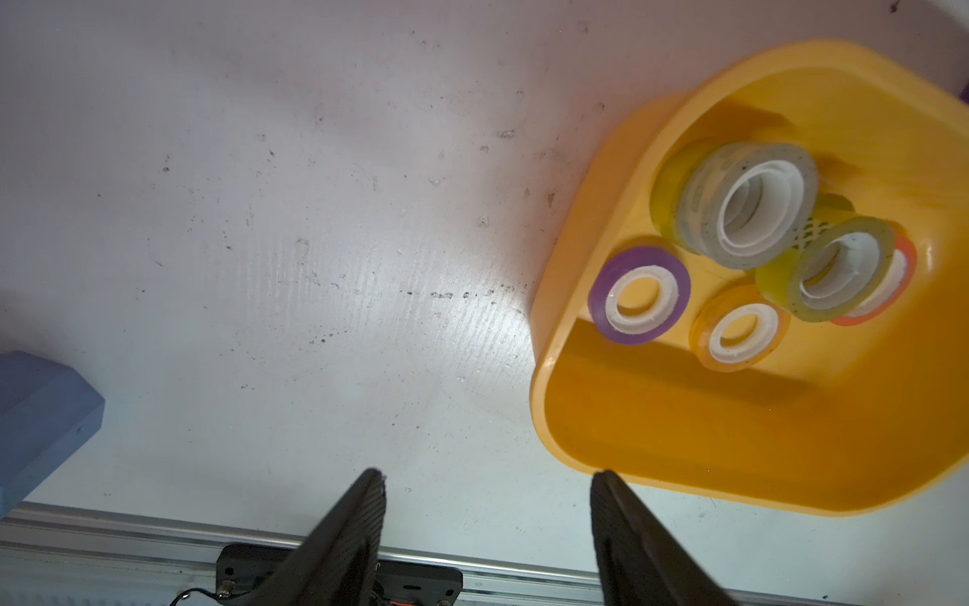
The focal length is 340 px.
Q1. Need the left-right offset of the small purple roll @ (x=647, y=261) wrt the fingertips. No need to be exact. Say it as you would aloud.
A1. eight centimetres right

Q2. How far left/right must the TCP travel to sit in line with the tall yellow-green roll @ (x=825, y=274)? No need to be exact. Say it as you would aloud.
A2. seventeen centimetres right

